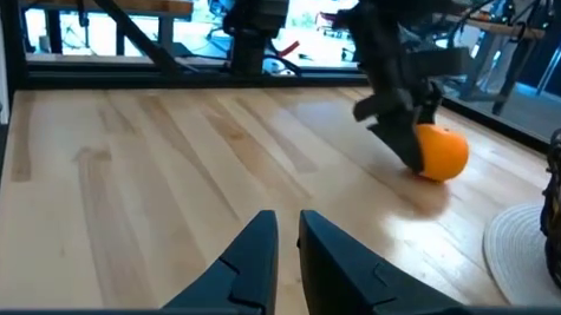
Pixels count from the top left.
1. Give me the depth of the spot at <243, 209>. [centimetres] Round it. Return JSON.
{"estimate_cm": 36}
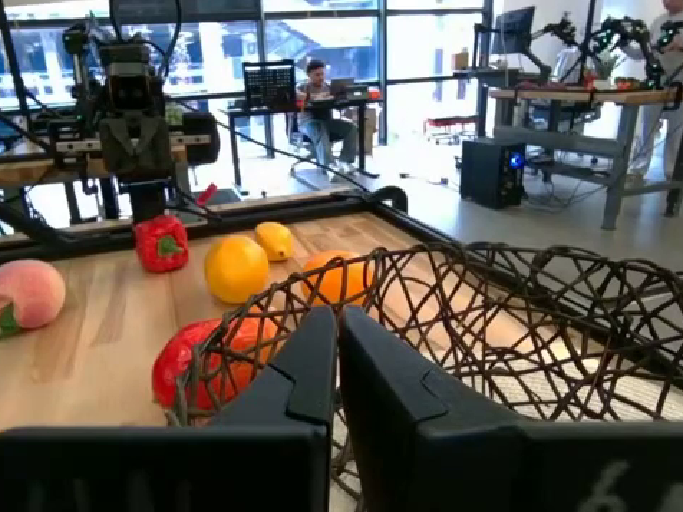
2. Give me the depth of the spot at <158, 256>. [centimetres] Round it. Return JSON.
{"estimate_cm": 59}
